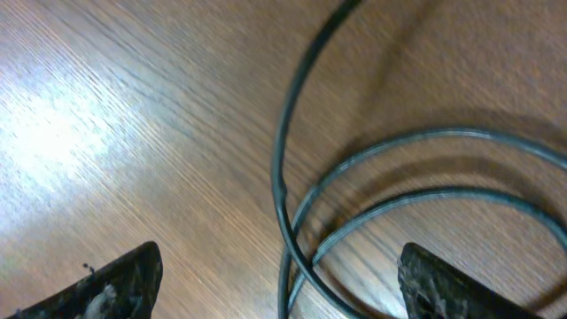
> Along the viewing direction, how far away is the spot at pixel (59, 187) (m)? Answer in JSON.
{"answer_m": 0.197}
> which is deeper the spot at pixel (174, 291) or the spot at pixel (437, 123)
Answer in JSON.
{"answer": "spot at pixel (174, 291)"}
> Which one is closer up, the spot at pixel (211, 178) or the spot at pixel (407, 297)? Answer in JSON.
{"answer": "spot at pixel (407, 297)"}
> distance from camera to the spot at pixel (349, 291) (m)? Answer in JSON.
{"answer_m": 0.156}
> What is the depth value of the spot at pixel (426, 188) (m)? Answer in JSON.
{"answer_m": 0.139}
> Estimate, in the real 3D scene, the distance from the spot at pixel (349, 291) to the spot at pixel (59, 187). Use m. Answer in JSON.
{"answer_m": 0.201}
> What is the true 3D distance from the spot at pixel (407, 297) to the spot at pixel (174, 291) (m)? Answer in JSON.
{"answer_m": 0.151}
